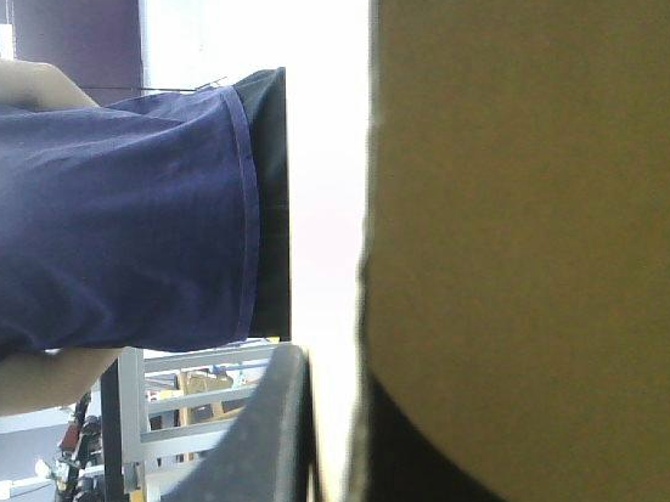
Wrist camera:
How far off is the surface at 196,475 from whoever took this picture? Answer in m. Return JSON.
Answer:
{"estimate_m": 0.074}
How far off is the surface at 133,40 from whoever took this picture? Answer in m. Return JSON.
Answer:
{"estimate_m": 4.709}
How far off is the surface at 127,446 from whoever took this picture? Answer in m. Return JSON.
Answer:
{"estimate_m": 1.813}
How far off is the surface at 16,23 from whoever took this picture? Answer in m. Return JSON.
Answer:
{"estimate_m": 4.435}
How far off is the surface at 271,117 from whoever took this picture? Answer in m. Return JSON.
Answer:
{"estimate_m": 0.810}
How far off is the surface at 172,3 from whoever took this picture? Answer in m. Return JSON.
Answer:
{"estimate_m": 4.701}
